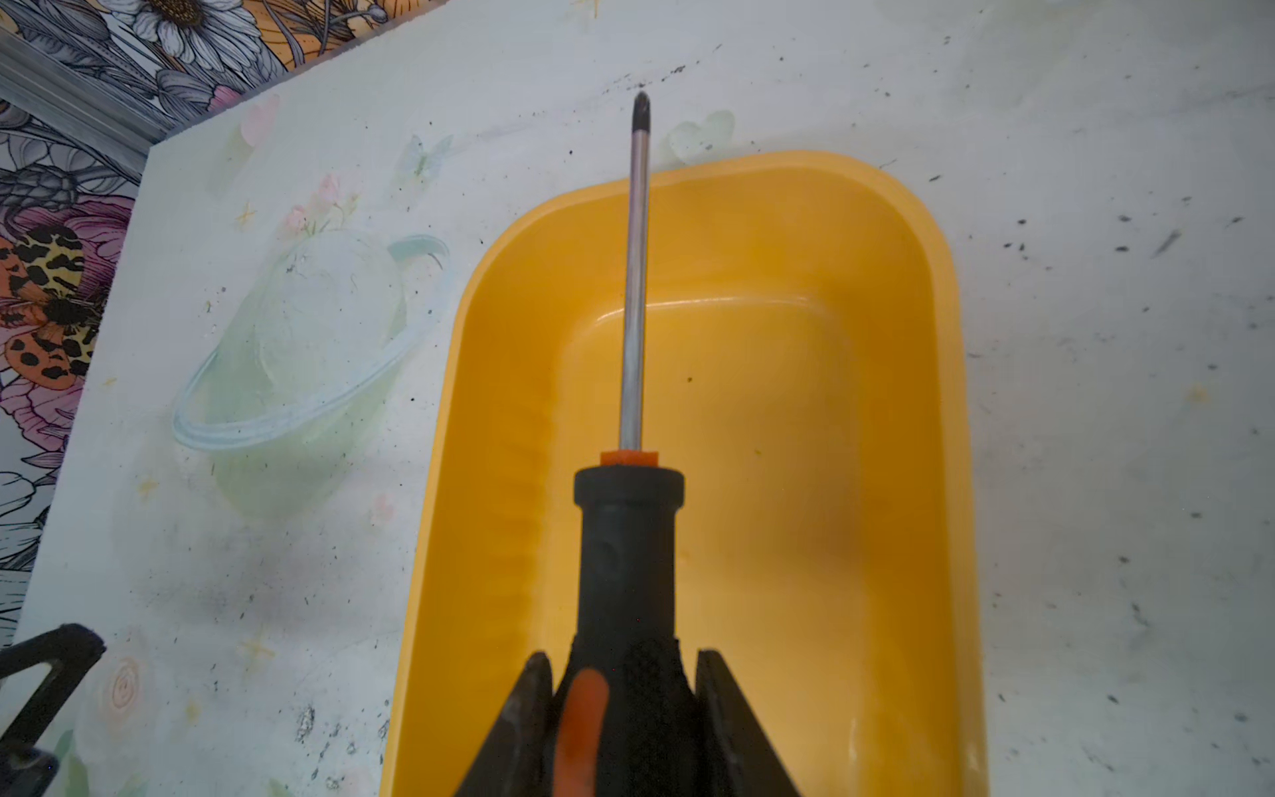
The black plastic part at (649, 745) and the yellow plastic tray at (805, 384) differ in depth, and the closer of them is the black plastic part.
